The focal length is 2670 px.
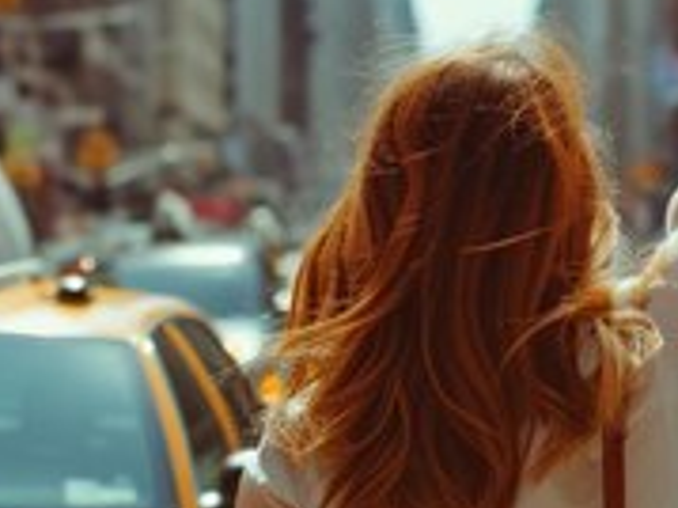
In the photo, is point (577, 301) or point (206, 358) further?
point (206, 358)

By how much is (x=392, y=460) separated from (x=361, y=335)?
15 centimetres

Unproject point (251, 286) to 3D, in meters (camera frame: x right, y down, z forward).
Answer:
(-0.73, 0.27, 22.40)

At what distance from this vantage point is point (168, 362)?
715cm

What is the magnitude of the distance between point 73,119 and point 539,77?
74.2m

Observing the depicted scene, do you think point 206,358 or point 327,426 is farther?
point 206,358

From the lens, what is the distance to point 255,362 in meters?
3.06

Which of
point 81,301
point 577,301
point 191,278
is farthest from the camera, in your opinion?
point 191,278

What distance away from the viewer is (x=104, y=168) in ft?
259

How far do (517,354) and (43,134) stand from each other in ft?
249

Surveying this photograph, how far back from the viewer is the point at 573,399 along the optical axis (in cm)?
273

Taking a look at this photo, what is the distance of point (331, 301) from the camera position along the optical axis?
290cm

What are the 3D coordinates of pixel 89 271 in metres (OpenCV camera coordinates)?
(-0.68, 0.05, 7.36)

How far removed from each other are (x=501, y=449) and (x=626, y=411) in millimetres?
141

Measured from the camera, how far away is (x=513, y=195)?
2.78 metres

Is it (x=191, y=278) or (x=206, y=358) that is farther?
(x=191, y=278)

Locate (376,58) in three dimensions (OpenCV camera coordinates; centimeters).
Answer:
(5, -24, 332)

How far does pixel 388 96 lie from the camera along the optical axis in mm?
2856

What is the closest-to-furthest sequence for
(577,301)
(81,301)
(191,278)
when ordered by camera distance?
(577,301) < (81,301) < (191,278)

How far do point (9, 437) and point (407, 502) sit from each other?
3926 millimetres

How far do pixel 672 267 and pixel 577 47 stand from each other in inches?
14.8

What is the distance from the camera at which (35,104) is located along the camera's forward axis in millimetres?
79496

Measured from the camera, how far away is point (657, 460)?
109 inches
